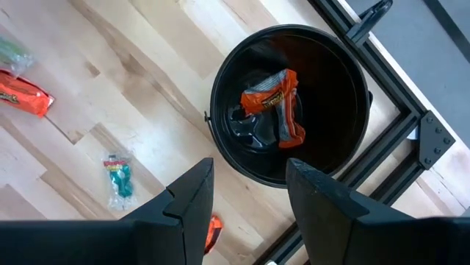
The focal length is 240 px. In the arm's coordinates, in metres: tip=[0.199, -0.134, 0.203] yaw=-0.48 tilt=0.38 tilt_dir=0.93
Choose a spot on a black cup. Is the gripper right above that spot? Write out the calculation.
Black cup: at (289, 103)
Going straight down, the gripper lands at: (236, 151)
Offset right in the picture ≈ 0.071 m
Offset up in the picture ≈ 0.055 m
Picture right, in the arm's axes = (cos(yaw), sin(yaw)) = (cos(-0.48), sin(-0.48)) = (0.887, -0.462)
Picture up, in the arm's axes = (-sin(yaw), cos(yaw)) = (0.462, 0.887)
Move = offset right × picture right + offset up × picture up = 0.071 × (0.887, -0.462) + 0.055 × (0.462, 0.887) = (0.088, 0.016) m
New position = tip + move = (0.199, -0.134) + (0.088, 0.016) = (0.287, -0.118) m
Distance to move = √(0.088² + 0.016²) = 0.089 m
Lined up (within 0.02 m)? 0.089 ≥ 0.02, so no
